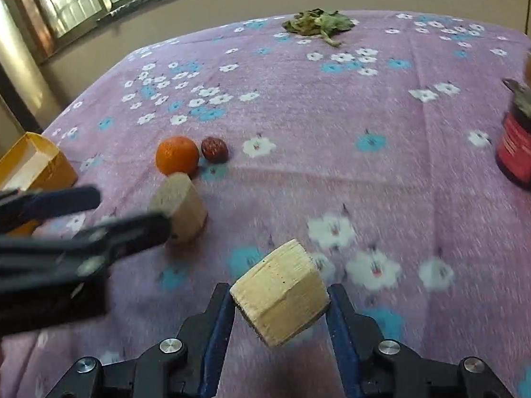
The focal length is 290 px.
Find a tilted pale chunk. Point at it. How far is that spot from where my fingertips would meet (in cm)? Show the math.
Where the fingertips would meet: pixel (278, 296), depth ≈ 12.9 cm
Tilted pale chunk: pixel (280, 300), depth ≈ 10.0 cm
Forward = object depth - fingertip depth = 10.0 - 12.9 = -2.9 cm
Right of the fingertips ≈ 0.0 cm
Down from the fingertips ≈ -0.7 cm
Straight-line distance = √(forward² + right² + down²) = √((-2.9)² + 0.0² + (-0.7)²) = 3.0 cm
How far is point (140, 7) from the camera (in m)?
1.043
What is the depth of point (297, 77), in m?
0.295
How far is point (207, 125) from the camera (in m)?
0.267
